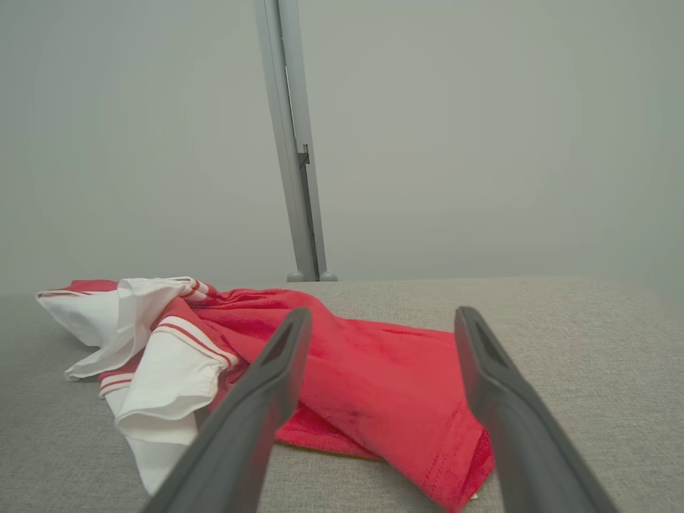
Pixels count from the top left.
The camera sees point column 30, row 422 at a depth of 0.247 m.
The z-distance from the camera to point column 434, row 319 is 0.332 m.
Point column 411, row 478 has a depth from the camera of 0.165 m.
Weighing point column 28, row 402 against point column 662, row 209 for camera distance, the nearer is point column 28, row 402.
Relative to the camera, point column 388, row 195 sits at a depth of 0.694 m.
The distance between the lens and point column 425, row 146 is 0.651 m.
